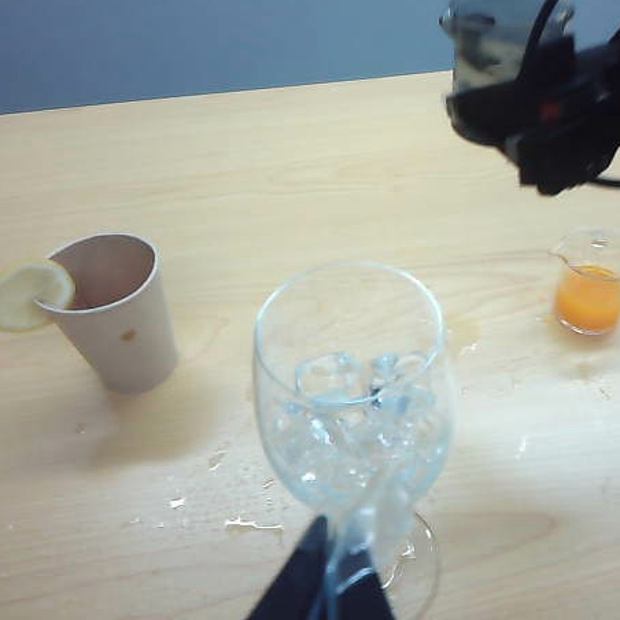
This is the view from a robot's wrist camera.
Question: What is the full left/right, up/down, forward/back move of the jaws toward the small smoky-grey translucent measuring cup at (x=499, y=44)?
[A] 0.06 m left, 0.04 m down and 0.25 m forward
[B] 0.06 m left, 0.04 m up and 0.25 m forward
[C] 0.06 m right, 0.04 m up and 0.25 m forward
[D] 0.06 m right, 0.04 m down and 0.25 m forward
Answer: C

